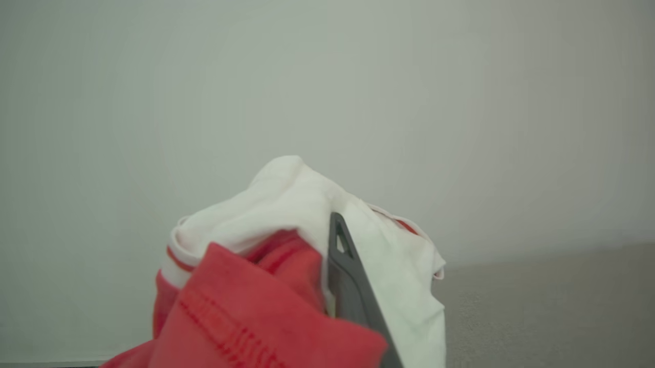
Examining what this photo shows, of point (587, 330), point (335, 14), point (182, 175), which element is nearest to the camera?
point (587, 330)

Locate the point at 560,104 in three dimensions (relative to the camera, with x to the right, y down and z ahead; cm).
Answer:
(55.1, -23.5, 55.0)

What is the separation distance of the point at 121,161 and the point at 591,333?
0.90 m

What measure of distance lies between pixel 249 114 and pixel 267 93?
2.37 inches

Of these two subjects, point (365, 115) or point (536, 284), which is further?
point (365, 115)

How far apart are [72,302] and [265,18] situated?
2.887ft

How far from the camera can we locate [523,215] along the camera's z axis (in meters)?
0.62

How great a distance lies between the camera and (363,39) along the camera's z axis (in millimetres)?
513

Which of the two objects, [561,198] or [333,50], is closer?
[333,50]

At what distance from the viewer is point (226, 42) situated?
50.6cm

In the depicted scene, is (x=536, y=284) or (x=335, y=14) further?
(x=335, y=14)

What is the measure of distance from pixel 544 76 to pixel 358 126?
0.44m

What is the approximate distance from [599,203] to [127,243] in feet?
4.03

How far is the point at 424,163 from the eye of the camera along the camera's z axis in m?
0.59

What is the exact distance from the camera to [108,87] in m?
0.52

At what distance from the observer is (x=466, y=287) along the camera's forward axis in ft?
1.39

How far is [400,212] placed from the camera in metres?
0.62

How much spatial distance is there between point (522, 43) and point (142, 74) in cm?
82.5

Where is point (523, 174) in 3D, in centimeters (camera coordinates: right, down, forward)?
(49.0, -7.5, 59.6)

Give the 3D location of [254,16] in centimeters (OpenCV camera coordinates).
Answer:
(-14.3, -38.3, 49.5)

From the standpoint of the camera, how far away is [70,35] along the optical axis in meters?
0.49

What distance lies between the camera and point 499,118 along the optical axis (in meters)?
0.56

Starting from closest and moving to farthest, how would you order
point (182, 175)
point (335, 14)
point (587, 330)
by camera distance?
point (587, 330)
point (335, 14)
point (182, 175)
